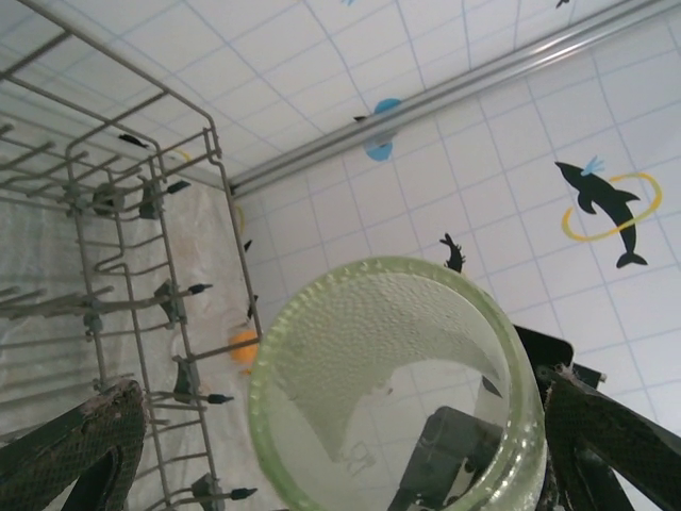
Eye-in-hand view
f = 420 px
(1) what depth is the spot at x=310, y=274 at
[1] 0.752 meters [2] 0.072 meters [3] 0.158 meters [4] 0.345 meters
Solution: 1
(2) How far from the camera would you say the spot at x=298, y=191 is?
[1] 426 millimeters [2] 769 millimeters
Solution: 2
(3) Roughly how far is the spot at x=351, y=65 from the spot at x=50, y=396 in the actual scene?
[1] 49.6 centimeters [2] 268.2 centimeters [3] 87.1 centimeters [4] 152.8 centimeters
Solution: 1
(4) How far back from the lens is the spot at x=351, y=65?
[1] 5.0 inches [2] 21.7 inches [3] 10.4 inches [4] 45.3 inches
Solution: 2
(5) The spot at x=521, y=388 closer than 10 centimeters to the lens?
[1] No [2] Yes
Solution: 2
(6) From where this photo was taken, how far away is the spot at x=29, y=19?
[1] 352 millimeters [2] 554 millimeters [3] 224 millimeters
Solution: 1
